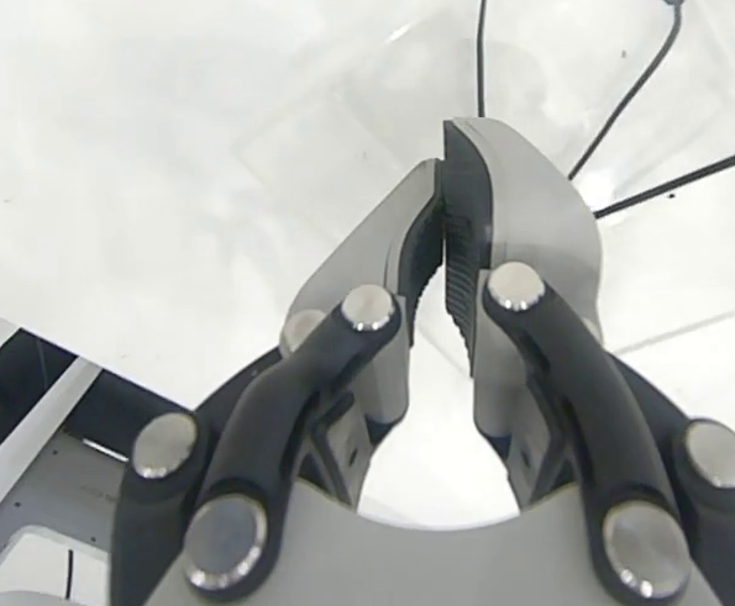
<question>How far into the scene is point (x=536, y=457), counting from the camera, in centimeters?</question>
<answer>Approximately 8.5 centimeters.</answer>
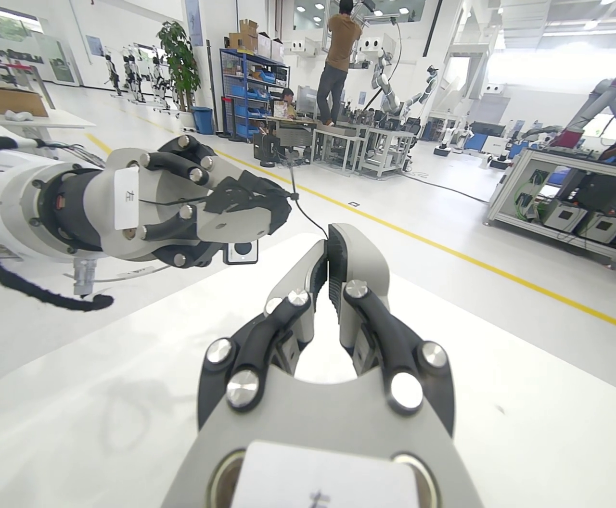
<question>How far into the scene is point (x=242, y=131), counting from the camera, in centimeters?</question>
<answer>Approximately 454.5 centimeters.</answer>
